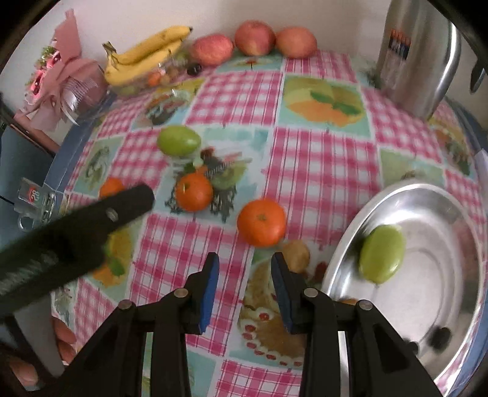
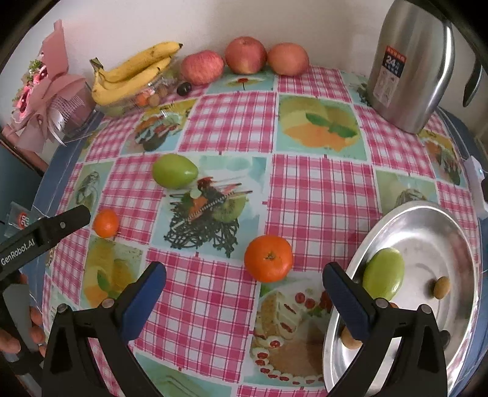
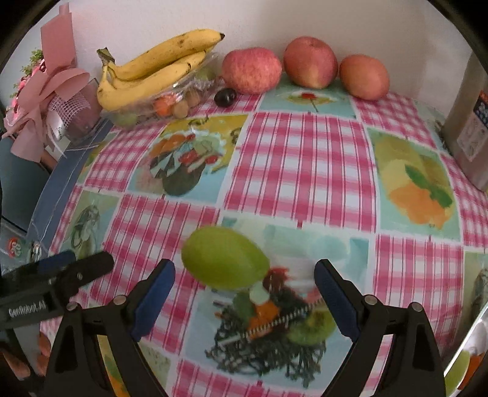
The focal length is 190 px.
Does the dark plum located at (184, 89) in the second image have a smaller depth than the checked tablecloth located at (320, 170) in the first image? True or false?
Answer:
False.
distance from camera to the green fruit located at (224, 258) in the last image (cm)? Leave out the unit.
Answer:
9.8
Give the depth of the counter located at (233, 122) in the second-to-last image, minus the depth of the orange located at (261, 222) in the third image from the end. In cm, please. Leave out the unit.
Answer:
9.3
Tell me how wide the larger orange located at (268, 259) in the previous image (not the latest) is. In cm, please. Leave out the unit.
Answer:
3.7
